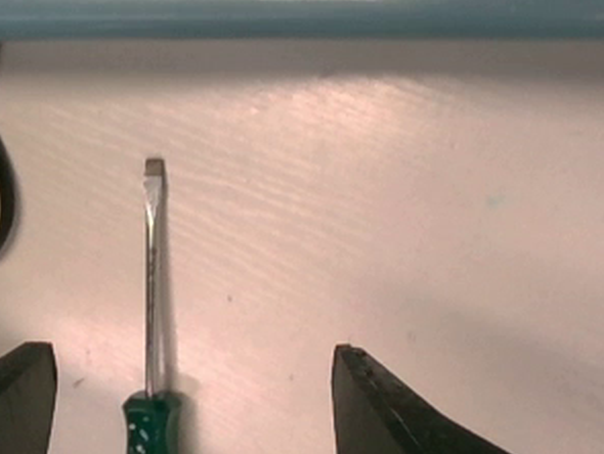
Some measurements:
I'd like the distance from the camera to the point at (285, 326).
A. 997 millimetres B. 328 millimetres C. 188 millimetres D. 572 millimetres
B
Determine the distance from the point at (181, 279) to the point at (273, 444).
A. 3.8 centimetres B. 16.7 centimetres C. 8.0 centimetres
C
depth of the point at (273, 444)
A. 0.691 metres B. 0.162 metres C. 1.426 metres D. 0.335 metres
D
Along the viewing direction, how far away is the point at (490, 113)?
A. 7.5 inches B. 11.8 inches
B
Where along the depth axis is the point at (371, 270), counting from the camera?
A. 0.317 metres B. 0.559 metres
A
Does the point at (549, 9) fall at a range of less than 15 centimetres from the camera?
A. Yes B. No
B
